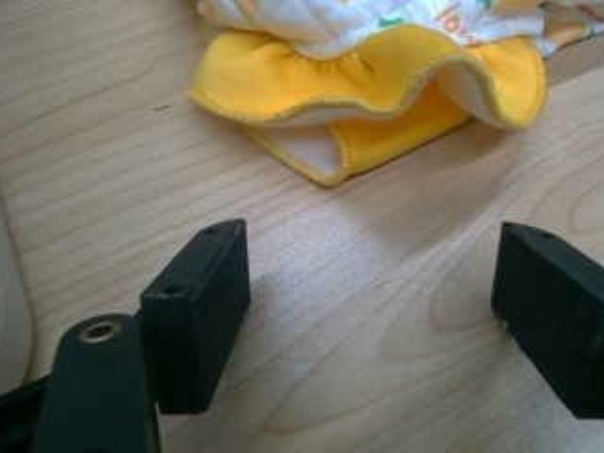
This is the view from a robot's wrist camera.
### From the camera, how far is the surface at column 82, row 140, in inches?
It's 5.4 inches away.

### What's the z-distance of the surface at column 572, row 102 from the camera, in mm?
Roughly 135 millimeters.

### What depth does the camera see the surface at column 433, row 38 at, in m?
I'd say 0.095 meters.

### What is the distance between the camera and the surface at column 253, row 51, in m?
Estimated at 0.125 meters.

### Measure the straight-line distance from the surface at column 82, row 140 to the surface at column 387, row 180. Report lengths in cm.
It comes to 10.0 centimeters.

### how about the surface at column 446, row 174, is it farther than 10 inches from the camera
no

